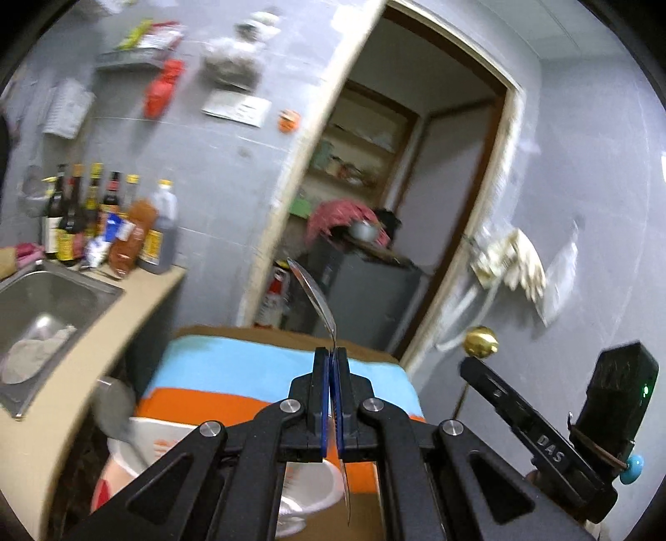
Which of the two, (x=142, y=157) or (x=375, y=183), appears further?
(x=375, y=183)

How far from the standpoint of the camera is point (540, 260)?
0.663 m

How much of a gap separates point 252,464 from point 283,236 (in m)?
2.038

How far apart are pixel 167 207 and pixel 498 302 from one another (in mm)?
1129

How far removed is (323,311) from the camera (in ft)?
0.426

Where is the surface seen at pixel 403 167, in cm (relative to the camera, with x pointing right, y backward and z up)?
(60.0, -183.2, 98.4)

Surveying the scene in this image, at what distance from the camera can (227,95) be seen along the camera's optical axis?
517 millimetres

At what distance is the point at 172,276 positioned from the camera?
627mm

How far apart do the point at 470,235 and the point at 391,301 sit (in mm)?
589

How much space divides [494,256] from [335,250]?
0.768 meters

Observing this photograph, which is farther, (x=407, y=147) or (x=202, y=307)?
(x=407, y=147)

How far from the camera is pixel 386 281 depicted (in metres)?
1.285

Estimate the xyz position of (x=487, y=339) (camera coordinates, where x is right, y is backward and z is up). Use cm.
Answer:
(12.2, -16.8, -3.8)

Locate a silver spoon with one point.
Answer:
(313, 296)

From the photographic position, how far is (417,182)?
165.8 centimetres

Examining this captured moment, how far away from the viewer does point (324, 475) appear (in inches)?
7.07

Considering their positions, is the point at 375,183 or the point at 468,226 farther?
the point at 375,183

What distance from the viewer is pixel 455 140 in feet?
4.244
